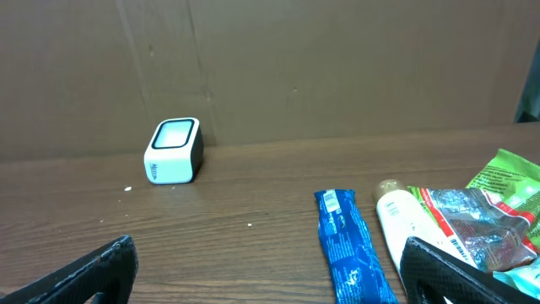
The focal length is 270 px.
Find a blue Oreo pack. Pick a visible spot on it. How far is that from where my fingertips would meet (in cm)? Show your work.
Where the fingertips would meet: pixel (266, 251), depth ≈ 9.5 cm
Blue Oreo pack: pixel (359, 279), depth ≈ 25.2 cm
Ahead = object depth - fingertip depth = 25.2 - 9.5 = 15.7 cm
Right of the fingertips ≈ 8.5 cm
Down from the fingertips ≈ 8.5 cm
Distance = √(ahead² + right² + down²) = √(15.7² + 8.5² + 8.5²) = 19.8 cm
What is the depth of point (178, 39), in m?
0.560
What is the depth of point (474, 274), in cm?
6.6
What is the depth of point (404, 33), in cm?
52.5
